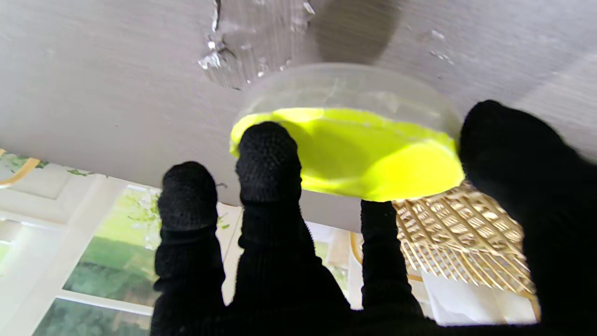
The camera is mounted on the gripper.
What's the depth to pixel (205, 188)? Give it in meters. 0.089 m
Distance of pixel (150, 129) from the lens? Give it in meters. 0.269 m
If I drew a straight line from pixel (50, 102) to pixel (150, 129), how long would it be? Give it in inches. 4.1 in
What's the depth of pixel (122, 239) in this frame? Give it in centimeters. 50.0 cm
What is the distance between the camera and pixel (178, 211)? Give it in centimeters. 8.6 cm
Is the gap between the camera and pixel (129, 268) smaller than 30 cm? no
